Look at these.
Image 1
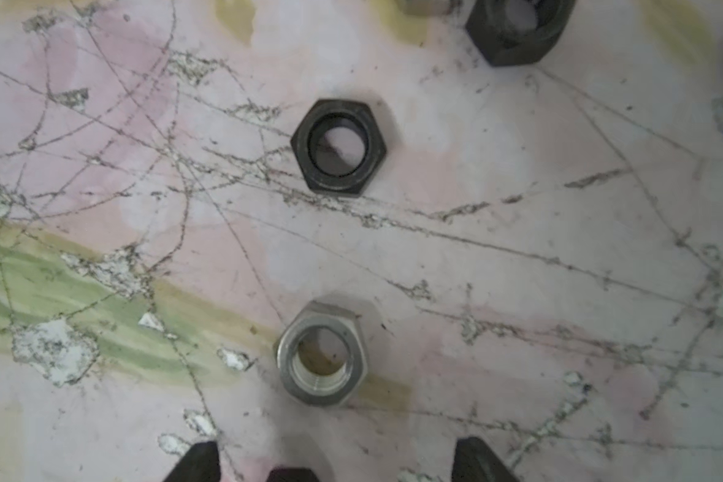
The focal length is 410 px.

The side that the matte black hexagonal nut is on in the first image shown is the right.
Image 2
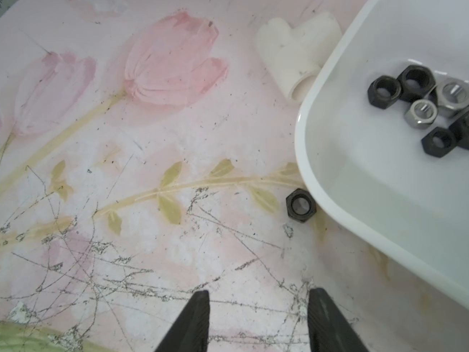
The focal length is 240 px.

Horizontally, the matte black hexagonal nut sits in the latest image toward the right.
